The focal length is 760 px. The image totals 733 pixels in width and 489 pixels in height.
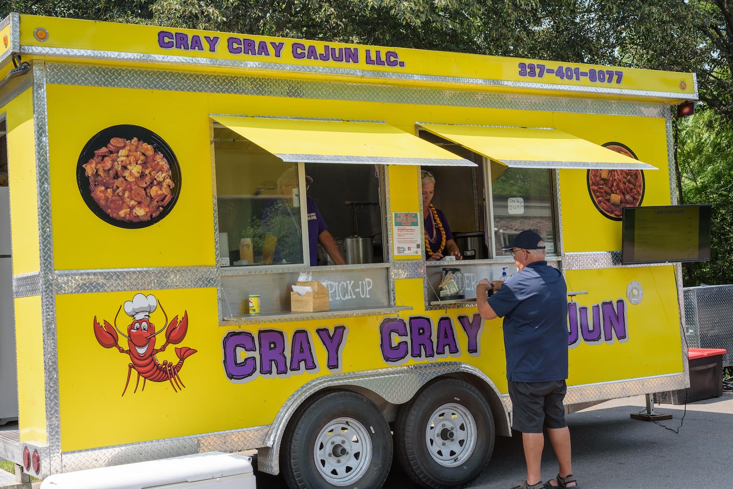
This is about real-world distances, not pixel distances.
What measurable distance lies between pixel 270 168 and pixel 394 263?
1.18 metres

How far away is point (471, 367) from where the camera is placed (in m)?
5.84

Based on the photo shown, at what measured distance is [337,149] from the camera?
16.7 feet

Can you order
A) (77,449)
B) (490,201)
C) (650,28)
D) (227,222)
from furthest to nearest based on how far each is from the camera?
(650,28)
(490,201)
(227,222)
(77,449)

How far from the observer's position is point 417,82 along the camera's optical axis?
232 inches

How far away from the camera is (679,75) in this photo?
719cm

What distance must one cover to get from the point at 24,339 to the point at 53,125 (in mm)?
1354

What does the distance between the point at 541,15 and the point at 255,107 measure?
29.6ft

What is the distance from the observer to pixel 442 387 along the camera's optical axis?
571 centimetres

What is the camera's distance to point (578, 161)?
19.2ft

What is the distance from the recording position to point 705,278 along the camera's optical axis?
15.3 metres

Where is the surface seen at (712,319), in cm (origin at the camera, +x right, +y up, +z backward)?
(456, -98, -995)

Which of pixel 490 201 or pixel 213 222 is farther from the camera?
pixel 490 201

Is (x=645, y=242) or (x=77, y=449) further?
(x=645, y=242)

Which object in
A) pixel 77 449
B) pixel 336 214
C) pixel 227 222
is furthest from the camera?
pixel 336 214

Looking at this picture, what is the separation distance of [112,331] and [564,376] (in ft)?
10.0

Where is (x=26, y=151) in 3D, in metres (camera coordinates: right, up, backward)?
(-2.12, 0.58, -4.70)

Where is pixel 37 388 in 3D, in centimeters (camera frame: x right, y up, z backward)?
(-198, -86, -454)

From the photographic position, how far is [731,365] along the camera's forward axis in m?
10.1

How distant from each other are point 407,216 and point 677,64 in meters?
9.71

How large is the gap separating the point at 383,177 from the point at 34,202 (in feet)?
8.19

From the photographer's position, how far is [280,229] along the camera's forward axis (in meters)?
5.51

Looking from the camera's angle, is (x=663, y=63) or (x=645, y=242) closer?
(x=645, y=242)
